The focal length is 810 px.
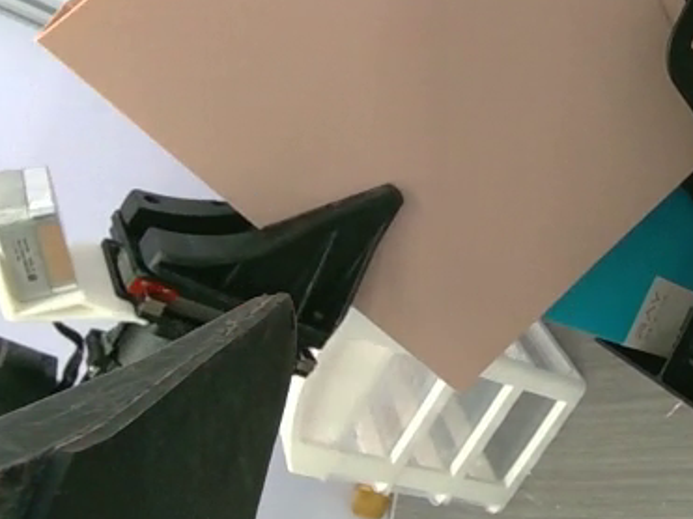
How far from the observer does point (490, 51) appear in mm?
381

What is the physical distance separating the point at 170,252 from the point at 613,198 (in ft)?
0.802

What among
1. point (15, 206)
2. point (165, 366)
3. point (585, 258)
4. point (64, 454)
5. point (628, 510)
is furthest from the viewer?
point (628, 510)

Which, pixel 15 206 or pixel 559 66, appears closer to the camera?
pixel 15 206

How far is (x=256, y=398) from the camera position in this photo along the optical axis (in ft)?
0.458

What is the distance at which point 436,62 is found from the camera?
37.7 centimetres

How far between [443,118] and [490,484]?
0.496m

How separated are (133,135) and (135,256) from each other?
2.192 ft

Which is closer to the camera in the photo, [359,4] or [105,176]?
[359,4]

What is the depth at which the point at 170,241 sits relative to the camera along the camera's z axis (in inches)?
14.67

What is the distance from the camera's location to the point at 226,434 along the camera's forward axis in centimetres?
12.6

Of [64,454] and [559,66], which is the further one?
[559,66]

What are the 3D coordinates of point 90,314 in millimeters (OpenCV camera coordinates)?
(-102, 22, 364)

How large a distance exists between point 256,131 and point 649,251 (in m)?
0.337

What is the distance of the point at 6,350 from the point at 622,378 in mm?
507

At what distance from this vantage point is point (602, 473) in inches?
27.45

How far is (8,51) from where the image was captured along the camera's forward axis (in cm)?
97.4

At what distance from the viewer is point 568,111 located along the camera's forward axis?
1.354ft

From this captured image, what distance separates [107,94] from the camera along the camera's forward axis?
1.115ft

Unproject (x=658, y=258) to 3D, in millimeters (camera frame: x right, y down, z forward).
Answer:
(235, 0, 580)

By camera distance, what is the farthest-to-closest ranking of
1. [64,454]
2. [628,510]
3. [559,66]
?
[628,510] > [559,66] > [64,454]

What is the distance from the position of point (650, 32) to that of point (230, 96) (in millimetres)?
217

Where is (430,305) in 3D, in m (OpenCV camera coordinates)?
(0.048, 0.025, 0.447)
